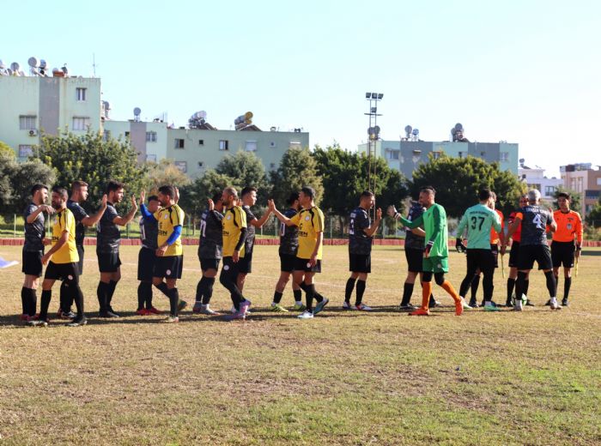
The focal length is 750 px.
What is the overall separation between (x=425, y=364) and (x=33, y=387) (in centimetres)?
399

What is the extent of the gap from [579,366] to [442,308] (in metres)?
5.43

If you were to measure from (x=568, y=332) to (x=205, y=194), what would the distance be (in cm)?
5660

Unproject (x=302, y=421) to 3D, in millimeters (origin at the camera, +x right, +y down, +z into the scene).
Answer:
(17, 1565, 5898)

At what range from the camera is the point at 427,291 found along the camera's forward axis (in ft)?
40.0

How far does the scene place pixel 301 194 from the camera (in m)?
12.0

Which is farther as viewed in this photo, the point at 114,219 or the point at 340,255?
the point at 340,255

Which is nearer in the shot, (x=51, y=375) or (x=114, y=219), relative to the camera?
(x=51, y=375)

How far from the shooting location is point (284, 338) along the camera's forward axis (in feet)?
31.9

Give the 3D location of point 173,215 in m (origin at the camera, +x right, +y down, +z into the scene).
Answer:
(-1.91, -0.11, 11.20)

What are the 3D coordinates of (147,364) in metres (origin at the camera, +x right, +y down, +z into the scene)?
(-1.64, 1.51, 7.99)

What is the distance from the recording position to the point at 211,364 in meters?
7.98

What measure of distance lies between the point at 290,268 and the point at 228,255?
66.0 inches

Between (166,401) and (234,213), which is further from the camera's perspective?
(234,213)

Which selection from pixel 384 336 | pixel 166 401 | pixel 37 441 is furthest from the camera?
pixel 384 336

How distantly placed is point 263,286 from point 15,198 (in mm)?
39859

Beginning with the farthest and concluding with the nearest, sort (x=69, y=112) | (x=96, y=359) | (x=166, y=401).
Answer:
(x=69, y=112) → (x=96, y=359) → (x=166, y=401)

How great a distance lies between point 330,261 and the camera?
28.9 metres

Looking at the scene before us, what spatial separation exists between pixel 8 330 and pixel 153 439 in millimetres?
5463

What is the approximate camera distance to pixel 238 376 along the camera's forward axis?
24.5ft

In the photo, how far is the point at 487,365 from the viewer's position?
8094mm

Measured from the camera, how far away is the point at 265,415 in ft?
19.9

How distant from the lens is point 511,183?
7350cm
